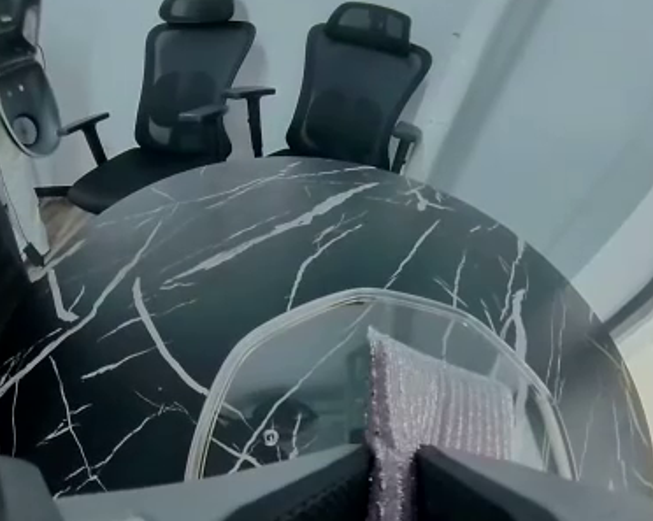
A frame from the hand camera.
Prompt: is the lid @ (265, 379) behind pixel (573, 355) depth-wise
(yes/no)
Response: No

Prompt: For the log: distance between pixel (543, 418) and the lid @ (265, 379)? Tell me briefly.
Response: Around 259 mm.

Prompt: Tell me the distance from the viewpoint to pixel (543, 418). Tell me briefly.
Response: Somewhere near 165 mm.

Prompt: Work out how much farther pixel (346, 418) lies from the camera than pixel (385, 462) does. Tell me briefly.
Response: Roughly 86 mm farther from the camera.

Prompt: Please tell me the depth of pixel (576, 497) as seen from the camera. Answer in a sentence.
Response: I'd estimate 29 mm.

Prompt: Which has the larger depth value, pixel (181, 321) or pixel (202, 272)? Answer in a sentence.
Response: Pixel (202, 272) is more distant.

